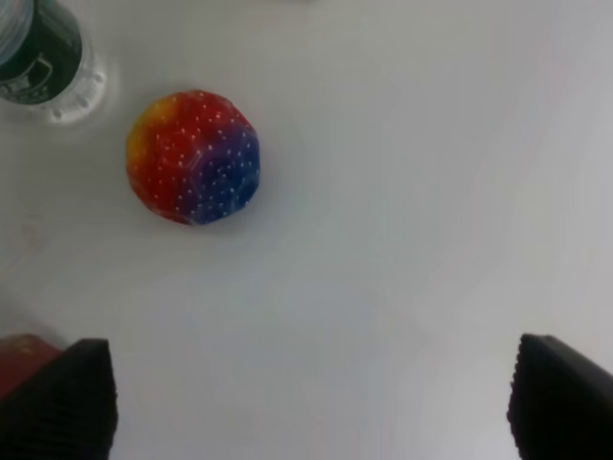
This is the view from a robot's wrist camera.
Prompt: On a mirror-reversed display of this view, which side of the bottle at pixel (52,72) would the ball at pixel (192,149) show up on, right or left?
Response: left

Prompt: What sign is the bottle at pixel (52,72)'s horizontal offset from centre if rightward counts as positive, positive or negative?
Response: negative

